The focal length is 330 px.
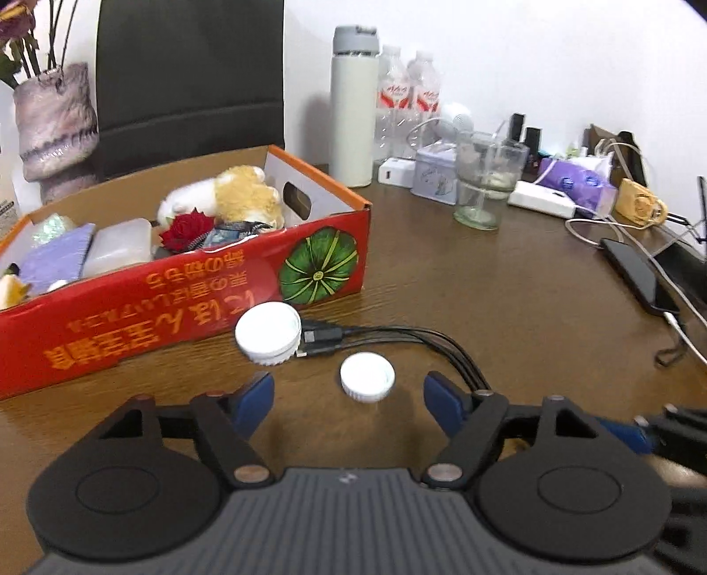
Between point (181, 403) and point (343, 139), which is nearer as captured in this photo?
point (181, 403)

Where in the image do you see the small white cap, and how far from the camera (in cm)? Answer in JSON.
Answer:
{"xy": [367, 377], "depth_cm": 17.7}

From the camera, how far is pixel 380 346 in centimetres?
20.9

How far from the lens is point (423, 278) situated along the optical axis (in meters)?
0.274

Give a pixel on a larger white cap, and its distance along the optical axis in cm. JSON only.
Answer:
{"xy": [268, 328], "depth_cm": 19.1}

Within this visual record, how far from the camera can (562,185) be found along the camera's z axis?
46.6 centimetres

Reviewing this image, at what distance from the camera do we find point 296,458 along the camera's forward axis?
0.146 metres

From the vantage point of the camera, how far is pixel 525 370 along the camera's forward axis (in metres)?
0.196

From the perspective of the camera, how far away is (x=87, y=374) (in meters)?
0.166

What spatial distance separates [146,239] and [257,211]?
102 millimetres

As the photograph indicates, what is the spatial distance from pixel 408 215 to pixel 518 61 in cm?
56.5

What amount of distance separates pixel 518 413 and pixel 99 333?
21.4cm

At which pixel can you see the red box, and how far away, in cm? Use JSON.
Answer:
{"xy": [133, 305], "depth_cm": 15.9}

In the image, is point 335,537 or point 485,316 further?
point 485,316

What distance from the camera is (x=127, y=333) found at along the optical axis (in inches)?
6.55

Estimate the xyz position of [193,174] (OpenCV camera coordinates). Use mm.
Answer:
(-181, -140, 331)

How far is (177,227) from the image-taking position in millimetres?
268

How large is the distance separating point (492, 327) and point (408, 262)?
0.326 ft

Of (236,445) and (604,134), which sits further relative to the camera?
(604,134)

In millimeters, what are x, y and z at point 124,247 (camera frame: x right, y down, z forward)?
(-183, -39, 220)
